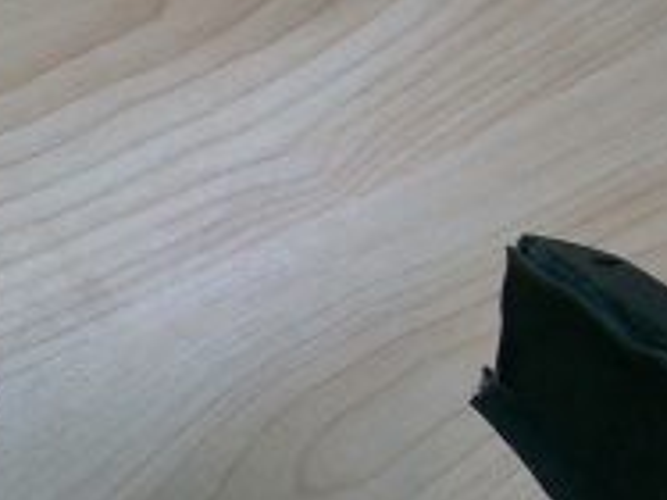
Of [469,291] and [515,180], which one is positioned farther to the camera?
[515,180]

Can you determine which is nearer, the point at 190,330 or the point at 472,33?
the point at 190,330

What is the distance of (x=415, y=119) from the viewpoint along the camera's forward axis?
0.192 meters

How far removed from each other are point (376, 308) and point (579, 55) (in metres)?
0.102

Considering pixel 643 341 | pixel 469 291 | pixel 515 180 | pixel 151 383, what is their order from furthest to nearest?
pixel 515 180
pixel 469 291
pixel 151 383
pixel 643 341

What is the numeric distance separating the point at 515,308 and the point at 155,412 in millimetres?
66

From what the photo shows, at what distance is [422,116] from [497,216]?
0.104ft

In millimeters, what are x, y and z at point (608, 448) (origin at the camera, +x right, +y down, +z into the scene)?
(28, 21, 87)

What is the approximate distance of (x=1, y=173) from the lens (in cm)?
15.8

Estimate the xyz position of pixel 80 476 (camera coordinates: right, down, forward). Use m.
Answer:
(-0.043, 0.038, 0.124)

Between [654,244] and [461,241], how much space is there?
1.69 inches

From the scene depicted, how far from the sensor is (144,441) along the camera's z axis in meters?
0.130

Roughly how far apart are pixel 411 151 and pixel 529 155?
2.8 centimetres

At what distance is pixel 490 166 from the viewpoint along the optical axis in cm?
18.8

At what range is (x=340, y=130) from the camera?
0.185m

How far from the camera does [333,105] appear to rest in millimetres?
189

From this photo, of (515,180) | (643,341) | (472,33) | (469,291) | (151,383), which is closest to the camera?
(643,341)

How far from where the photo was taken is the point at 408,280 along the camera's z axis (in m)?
0.163

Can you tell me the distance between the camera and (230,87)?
0.612ft

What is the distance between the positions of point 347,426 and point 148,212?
6.0 cm

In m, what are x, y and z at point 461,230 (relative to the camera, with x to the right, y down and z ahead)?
(0.026, -0.004, 0.174)

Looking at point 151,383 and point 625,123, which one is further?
point 625,123

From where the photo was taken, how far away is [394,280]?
163 mm
